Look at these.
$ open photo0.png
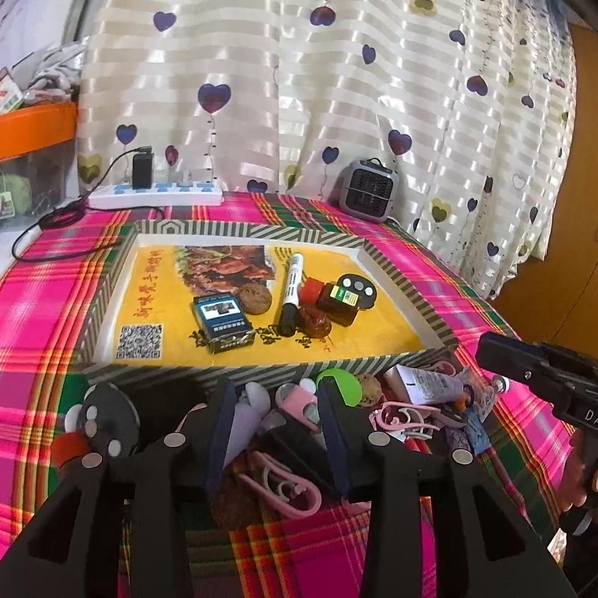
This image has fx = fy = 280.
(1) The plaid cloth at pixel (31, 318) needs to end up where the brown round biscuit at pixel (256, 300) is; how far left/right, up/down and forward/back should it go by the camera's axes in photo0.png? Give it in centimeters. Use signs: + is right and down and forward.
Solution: [+22.2, -1.7, +4.6]
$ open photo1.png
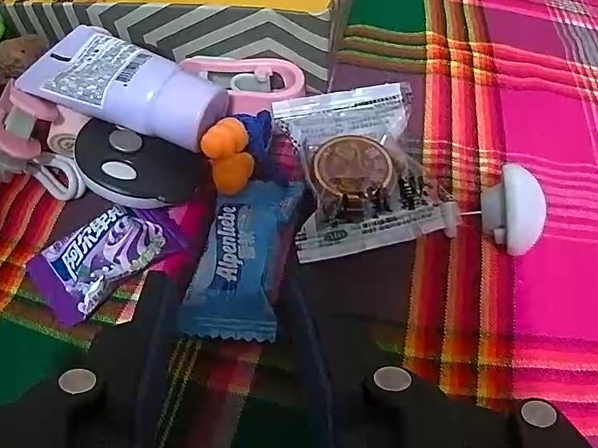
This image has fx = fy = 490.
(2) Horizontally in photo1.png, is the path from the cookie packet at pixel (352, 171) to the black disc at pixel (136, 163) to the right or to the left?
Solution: left
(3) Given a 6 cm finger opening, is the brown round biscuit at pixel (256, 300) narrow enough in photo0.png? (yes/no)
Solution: yes
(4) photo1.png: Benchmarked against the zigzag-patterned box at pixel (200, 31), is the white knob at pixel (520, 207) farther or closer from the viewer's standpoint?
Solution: closer
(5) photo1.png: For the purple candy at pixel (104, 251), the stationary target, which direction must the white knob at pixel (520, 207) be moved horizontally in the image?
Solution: left
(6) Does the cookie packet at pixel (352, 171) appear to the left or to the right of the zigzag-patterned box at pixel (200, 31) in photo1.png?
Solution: right
